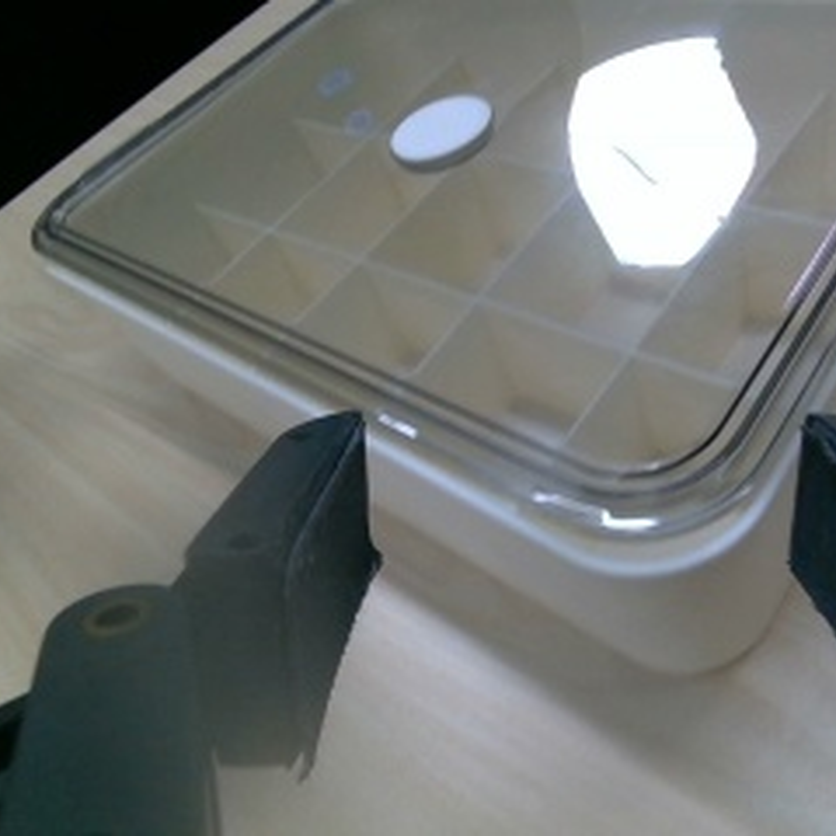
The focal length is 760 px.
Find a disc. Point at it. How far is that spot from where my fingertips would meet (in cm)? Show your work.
Where the fingertips would meet: at (573, 475), depth ≈ 11.2 cm
Disc: at (444, 127), depth ≈ 24.3 cm
Forward = object depth - fingertip depth = 24.3 - 11.2 = 13.1 cm
Right of the fingertips ≈ -3.1 cm
Down from the fingertips ≈ -10.3 cm
Total distance = √(forward² + right² + down²) = √(13.1² + (-3.1)² + (-10.3)²) = 17.0 cm
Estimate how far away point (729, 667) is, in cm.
19.5
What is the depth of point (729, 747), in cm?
18.4
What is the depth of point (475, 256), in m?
0.307
